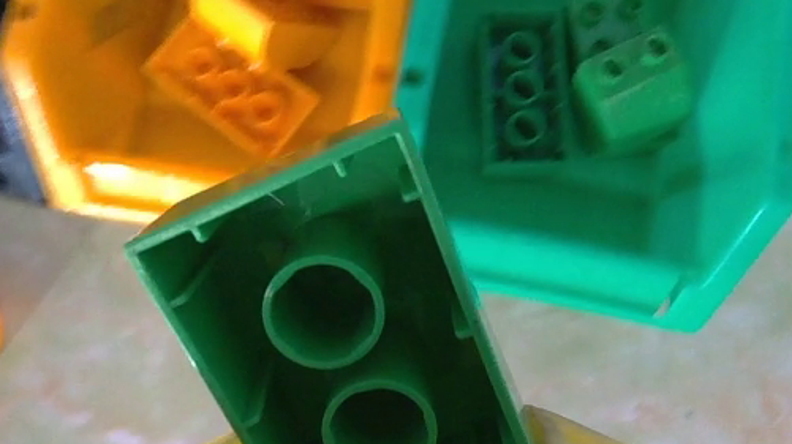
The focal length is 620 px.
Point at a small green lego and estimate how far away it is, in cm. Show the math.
Location: (633, 89)
Edges: (582, 113), (687, 75)
Size in pixels = √((687 − 582)² + (113 − 75)²) = 112 px
Physical size ≈ 3.7 cm
Distance from the camera = focal length × physical size / size in pixels = 620 × 3.7 / 112 = 20.5 cm
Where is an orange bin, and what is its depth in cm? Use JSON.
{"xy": [109, 122], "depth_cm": 24.1}
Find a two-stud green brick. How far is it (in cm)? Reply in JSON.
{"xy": [313, 291], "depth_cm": 8.4}
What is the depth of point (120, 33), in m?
0.236
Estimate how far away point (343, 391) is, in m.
0.076
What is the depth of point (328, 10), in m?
0.265
